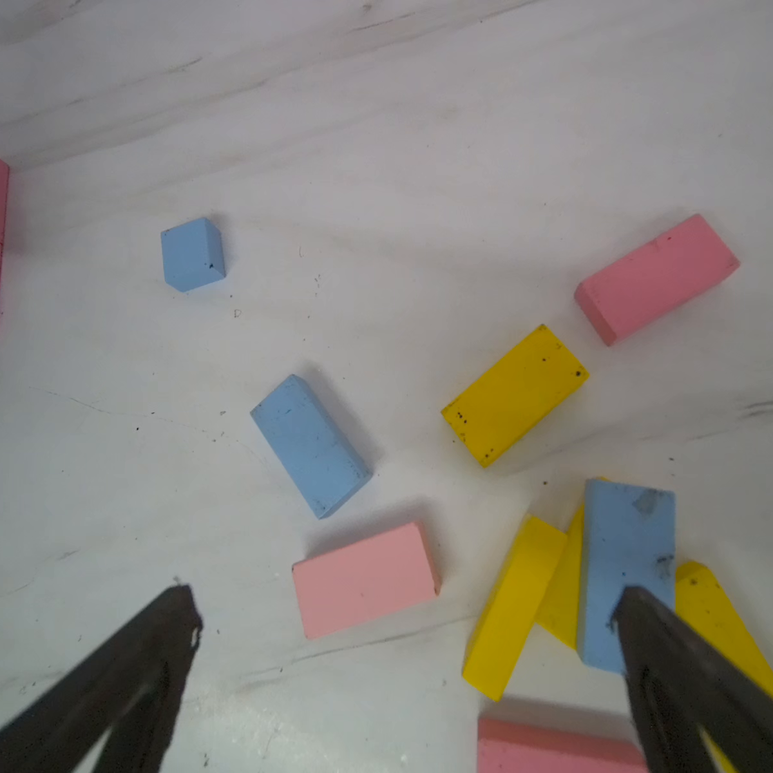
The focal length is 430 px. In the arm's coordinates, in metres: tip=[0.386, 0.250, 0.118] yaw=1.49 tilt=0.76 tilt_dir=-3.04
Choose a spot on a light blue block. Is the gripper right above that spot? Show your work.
Light blue block: at (628, 562)
Spot straight below the gripper: (444, 561)
Gap right in the picture ≈ 0.069 m
Gap up in the picture ≈ 0.004 m
Picture right, in the arm's axes = (cos(yaw), sin(yaw)) = (cos(1.49), sin(1.49)) = (0.081, 0.997)
Picture up, in the arm's axes = (-sin(yaw), cos(yaw)) = (-0.997, 0.081)
Move = gap right * picture right + gap up * picture up = 0.069 * (0.081, 0.997) + 0.004 * (-0.997, 0.081) = (0.002, 0.069) m
Target = tip + move = (0.386, 0.250) + (0.002, 0.069) = (0.388, 0.319) m
Distance to move = sqrt(0.002^2 + 0.069^2) = 0.069 m
Lined up (within 0.02 m)? 0.069 >= 0.02, so no
